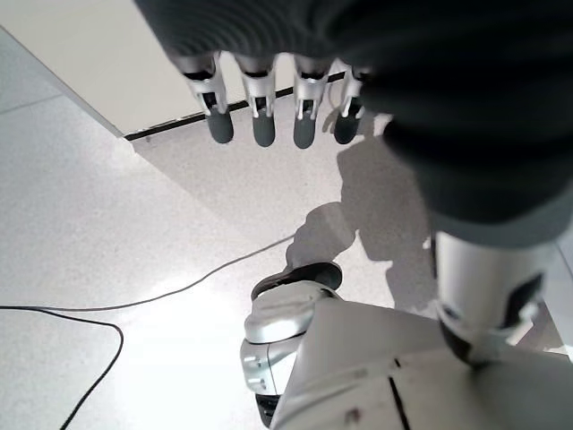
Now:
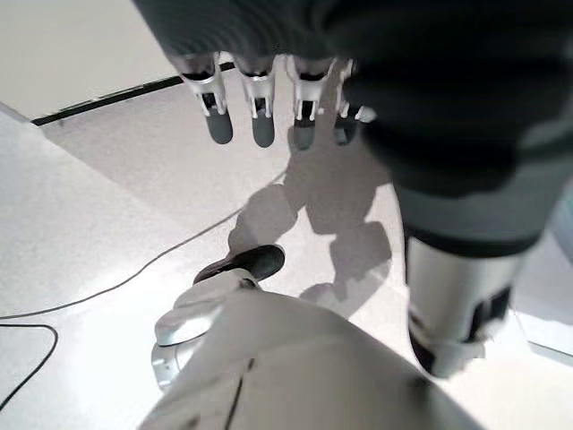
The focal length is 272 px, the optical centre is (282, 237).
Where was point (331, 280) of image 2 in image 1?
[391, 303]
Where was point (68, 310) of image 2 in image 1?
[139, 307]
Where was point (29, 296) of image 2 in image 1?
[107, 291]
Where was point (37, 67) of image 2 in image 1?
[137, 89]
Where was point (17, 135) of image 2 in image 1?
[111, 148]
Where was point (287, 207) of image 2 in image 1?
[345, 225]
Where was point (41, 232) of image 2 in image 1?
[123, 234]
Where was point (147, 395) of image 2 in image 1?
[201, 400]
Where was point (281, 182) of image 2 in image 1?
[339, 199]
